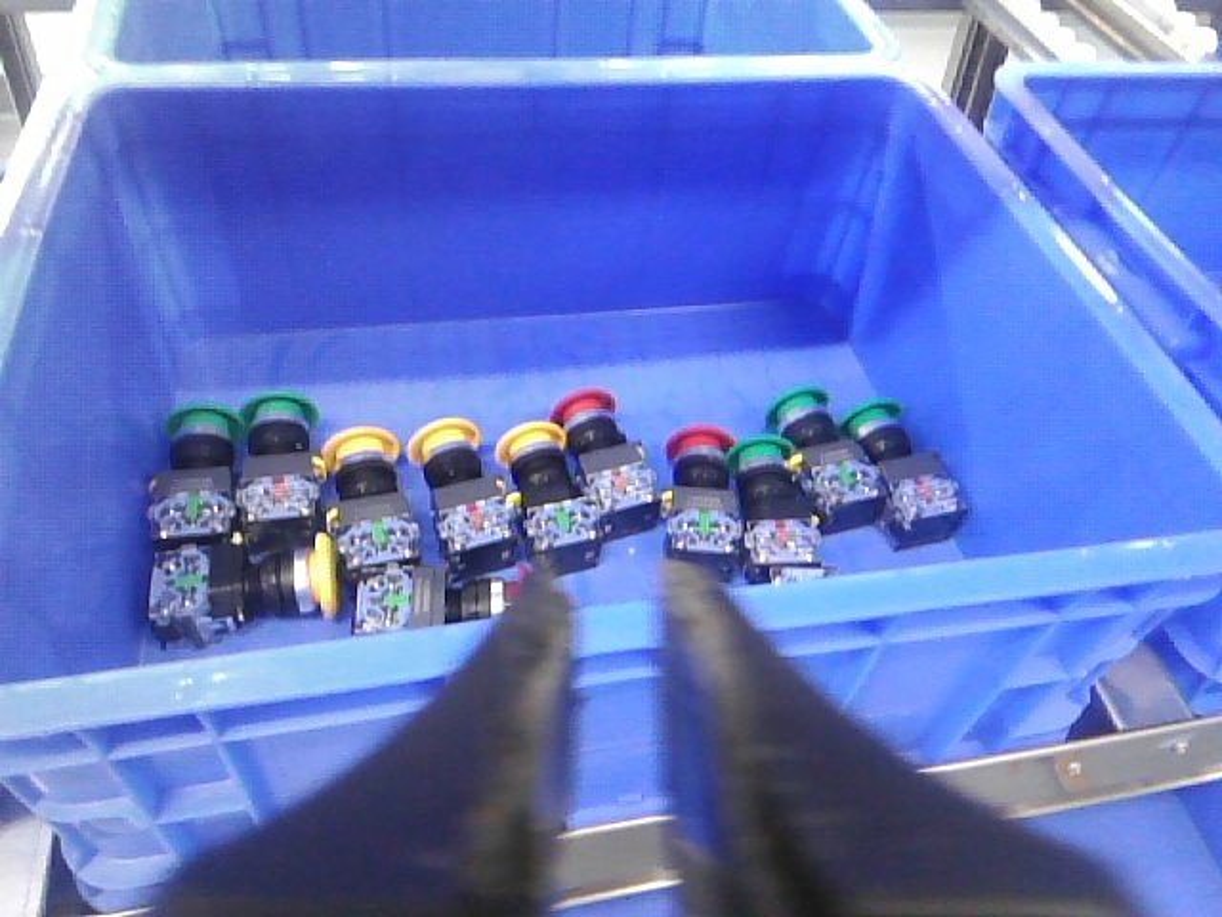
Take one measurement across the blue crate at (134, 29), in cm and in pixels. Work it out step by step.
Physical size ≈ 42.3 cm
Edge pixels: (94, 32), (886, 32)
Size in the image = 886 - 94 = 792 px
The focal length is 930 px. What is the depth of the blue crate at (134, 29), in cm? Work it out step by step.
Depth = focal length × physical size / size in the image = 930 × 42.3 / 792 = 49.7 cm
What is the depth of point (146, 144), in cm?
45.0
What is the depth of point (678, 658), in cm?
9.6
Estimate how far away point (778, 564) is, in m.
0.44
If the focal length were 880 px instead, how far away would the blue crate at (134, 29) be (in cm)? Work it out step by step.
Depth = focal length × physical size / size in the image = 880 × 42.3 / 792 = 47.0 cm
